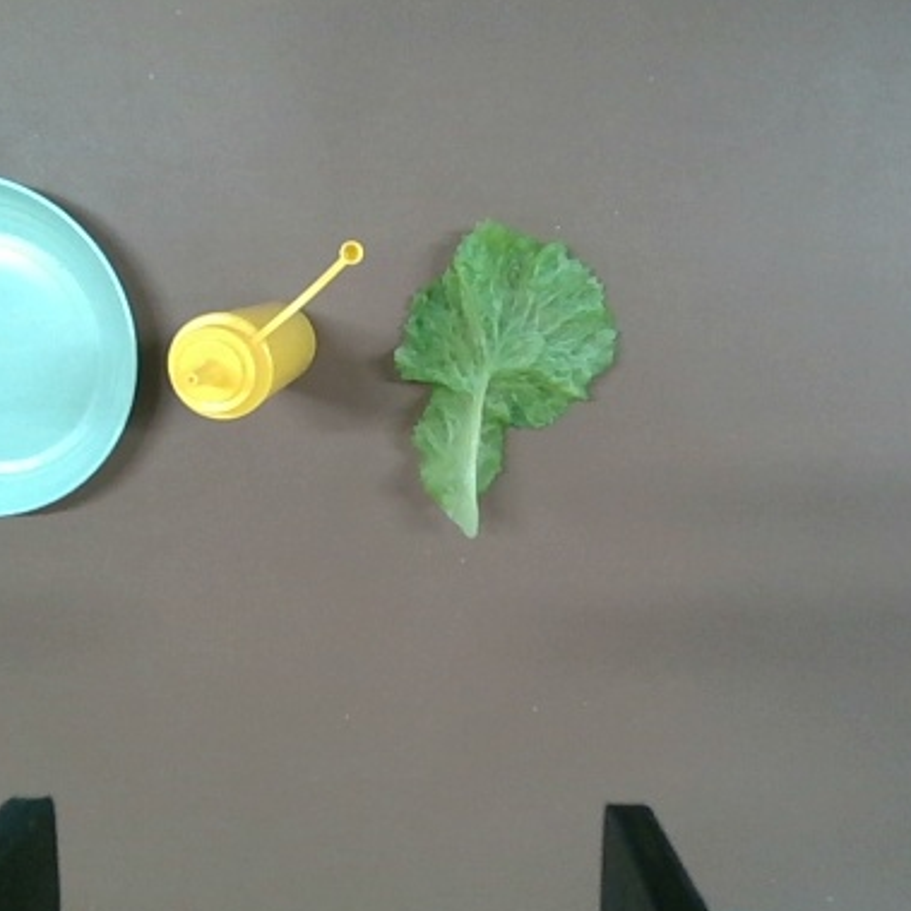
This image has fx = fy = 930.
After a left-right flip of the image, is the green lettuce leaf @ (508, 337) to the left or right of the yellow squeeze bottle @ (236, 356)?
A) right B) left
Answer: B
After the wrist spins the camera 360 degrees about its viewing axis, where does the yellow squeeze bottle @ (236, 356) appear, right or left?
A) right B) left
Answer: B
